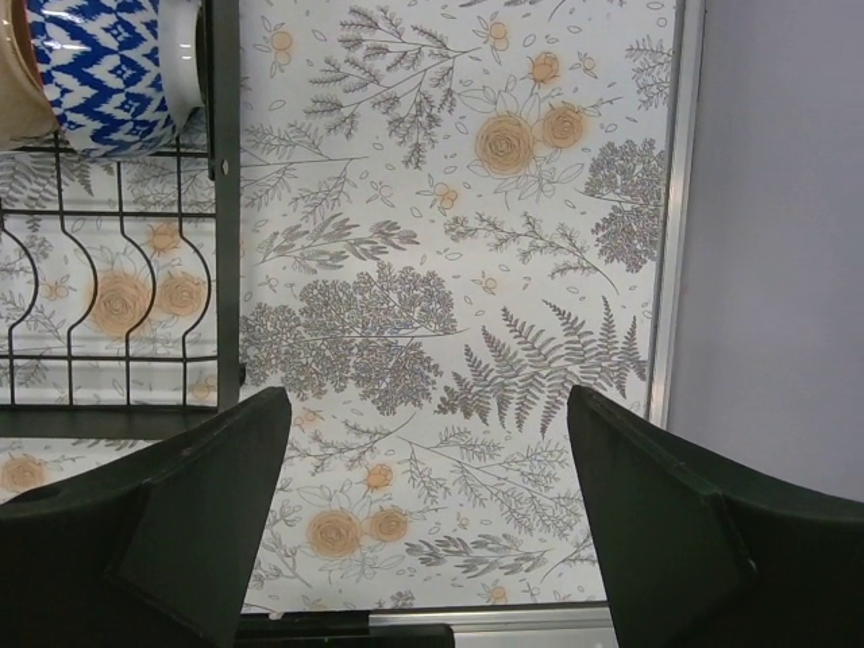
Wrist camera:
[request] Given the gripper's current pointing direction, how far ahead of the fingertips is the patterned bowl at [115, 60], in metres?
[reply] About 0.158 m.
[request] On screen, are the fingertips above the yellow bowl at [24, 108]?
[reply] No.
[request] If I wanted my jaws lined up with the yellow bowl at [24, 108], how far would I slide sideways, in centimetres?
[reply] Left 19.9 cm.
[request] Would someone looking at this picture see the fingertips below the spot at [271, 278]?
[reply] Yes.
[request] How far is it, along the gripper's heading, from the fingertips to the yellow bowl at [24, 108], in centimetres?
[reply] About 16.6 cm.
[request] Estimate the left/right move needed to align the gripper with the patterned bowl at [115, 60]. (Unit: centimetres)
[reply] Left 14.0 cm.
